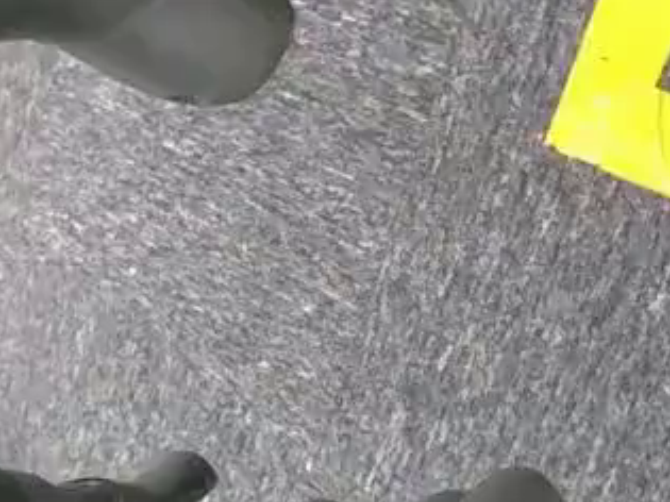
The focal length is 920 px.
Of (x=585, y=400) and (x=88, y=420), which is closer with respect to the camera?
(x=585, y=400)

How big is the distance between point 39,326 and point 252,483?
1.184 feet

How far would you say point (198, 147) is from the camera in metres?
0.890

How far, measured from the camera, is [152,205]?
0.936 m

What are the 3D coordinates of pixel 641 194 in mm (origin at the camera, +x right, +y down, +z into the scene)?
(205, -37, 629)

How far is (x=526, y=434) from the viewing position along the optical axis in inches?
26.93

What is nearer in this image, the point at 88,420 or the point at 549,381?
the point at 549,381

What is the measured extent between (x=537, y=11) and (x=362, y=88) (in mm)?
158

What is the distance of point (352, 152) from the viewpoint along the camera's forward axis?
77.8cm

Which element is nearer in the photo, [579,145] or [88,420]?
[579,145]

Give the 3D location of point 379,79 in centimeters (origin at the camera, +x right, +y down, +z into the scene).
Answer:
(3.5, -13.7, 76.1)

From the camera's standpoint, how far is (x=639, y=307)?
0.631m

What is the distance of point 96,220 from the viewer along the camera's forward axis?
99.2cm

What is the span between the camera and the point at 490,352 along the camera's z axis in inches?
27.61

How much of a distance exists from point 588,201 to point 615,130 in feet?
0.165

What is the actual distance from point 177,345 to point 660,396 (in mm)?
481

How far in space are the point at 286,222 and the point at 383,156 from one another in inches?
4.68

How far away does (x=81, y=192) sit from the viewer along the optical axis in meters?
1.004

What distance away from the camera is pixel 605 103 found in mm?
644

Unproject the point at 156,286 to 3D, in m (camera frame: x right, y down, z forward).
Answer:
(-0.183, 0.036, 0.934)

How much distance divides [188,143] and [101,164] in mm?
134
